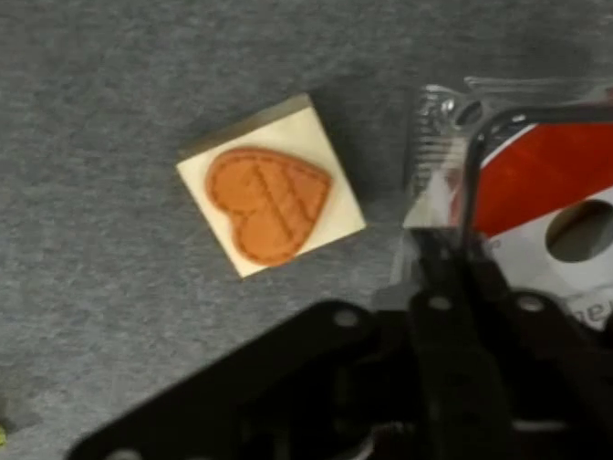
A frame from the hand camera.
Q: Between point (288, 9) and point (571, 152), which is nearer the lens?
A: point (571, 152)
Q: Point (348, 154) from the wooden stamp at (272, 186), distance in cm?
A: ~3.7 centimeters
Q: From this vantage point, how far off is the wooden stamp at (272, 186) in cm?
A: ~23.1 centimeters
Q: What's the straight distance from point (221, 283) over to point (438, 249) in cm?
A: ~13.8 centimeters
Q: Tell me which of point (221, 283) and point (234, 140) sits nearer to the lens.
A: point (234, 140)
